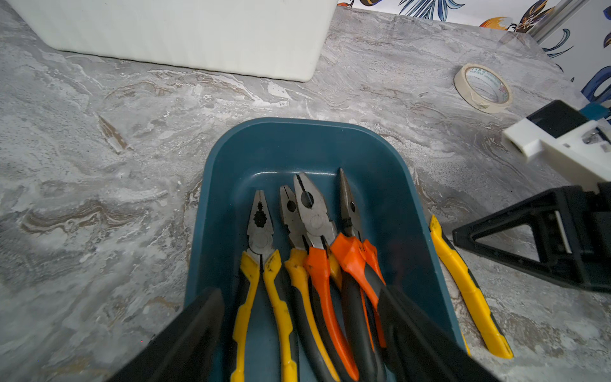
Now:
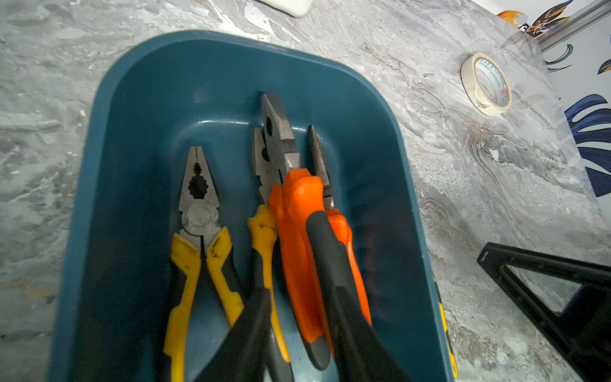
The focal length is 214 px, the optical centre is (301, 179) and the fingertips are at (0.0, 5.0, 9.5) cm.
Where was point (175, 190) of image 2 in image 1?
[243, 223]
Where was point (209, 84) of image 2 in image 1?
[261, 149]
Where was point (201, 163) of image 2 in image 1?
[262, 202]
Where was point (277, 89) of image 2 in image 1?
[308, 146]
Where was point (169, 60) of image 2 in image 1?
[235, 139]
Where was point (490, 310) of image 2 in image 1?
[541, 295]
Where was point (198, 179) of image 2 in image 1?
[260, 213]
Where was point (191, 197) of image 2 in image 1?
[255, 225]
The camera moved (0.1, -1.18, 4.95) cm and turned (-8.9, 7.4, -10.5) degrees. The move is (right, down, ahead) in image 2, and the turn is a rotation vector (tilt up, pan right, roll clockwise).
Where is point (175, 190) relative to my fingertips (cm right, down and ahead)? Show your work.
Match in image 1: (243, 223)
Lens distortion: small
Corrected for the turn = (243, 223) rotated by (8.9, -7.4, 10.5) degrees = (209, 176)
Shift in x = 209 - 175 = 34 px
Pixels from centre = 209 - 301 = -92 px
Depth = (focal length * move right - pixels from centre * move ahead) / shift = (214 * 0.1 - (-92) * 4.95) / 34 = (21.4 - (-455.4)) / 34 = 476.8 / 34 = 14.0 cm
Right of the camera = (x - centre x) * depth / focal length = (175 - 301) * 14.0 / 214 = -8.2 cm
Down from the camera = (y - centre y) * depth / focal length = (190 - 179) * 14.0 / 214 = 0.7 cm
From the fingertips = (right, down, depth) - fingertips = (-8.2, 0.7, 14.0) - (0.0, 5.0, 9.5) = (-8.2, -4.3, 4.5) cm
Would the fingertips close on that exact spot? no
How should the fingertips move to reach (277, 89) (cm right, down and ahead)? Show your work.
Match in image 1: (308, 146)
Lens distortion: small, but non-square pixels can throw off triangulation
Depth by eye: about 14.6 cm
Right of the camera: about -1.6 cm
Down from the camera: about -5.7 cm
From the fingertips = (right, down, depth) - fingertips = (-1.6, -5.7, 14.6) - (0.0, 5.0, 9.5) = (-1.6, -10.7, 5.1) cm
Would the fingertips close on that exact spot? no
